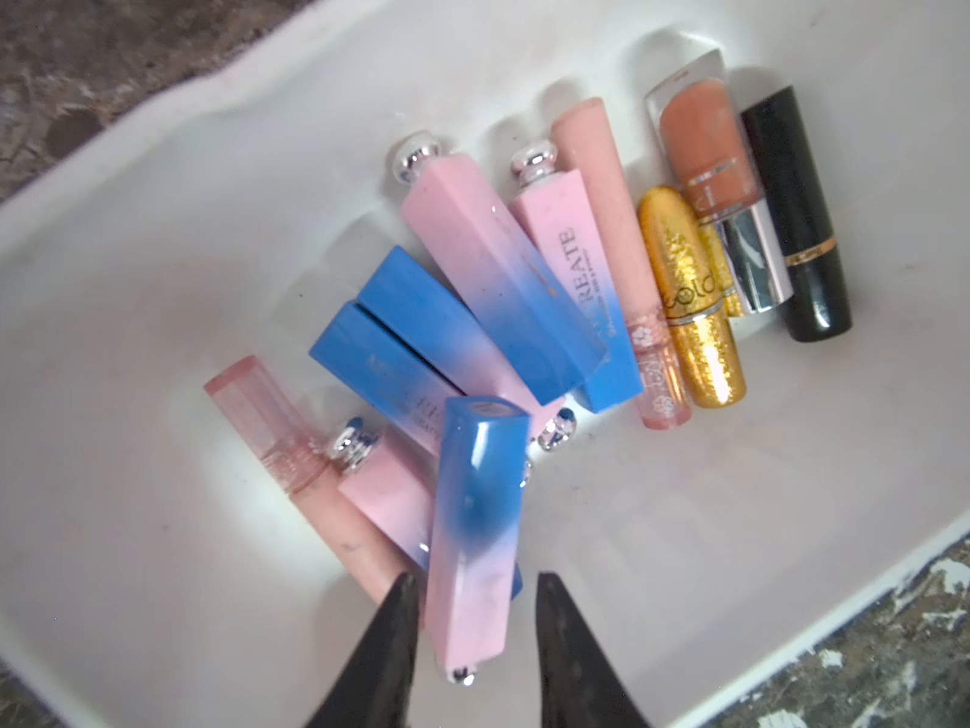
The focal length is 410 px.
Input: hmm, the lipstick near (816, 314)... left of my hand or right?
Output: My answer: right.
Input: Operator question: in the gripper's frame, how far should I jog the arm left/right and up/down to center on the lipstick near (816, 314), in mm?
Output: The gripper should go 118 mm right and 38 mm up.
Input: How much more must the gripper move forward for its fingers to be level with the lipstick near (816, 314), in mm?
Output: 71 mm forward.
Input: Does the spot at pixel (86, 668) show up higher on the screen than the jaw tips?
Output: No.
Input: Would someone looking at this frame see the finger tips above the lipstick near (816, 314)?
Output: No.
